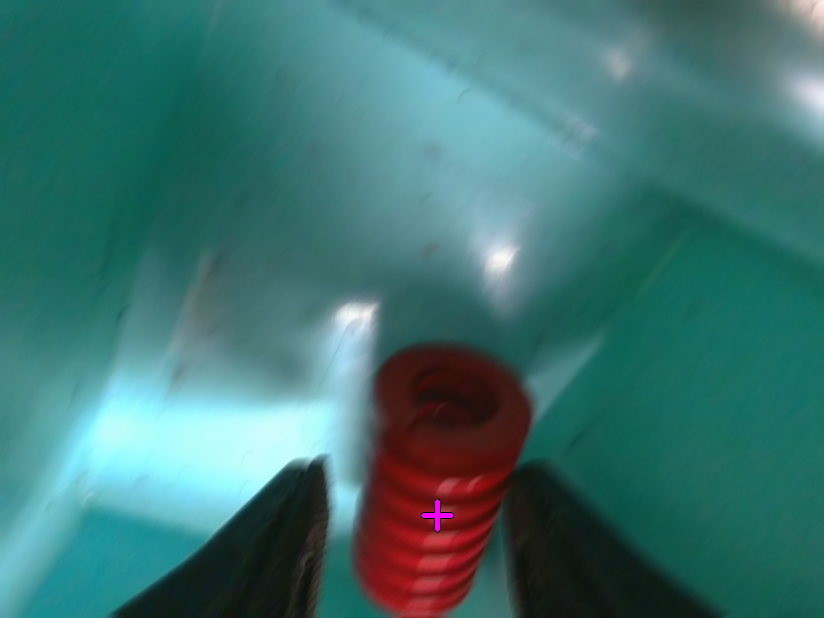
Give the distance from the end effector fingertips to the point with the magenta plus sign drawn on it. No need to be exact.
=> 8 millimeters.
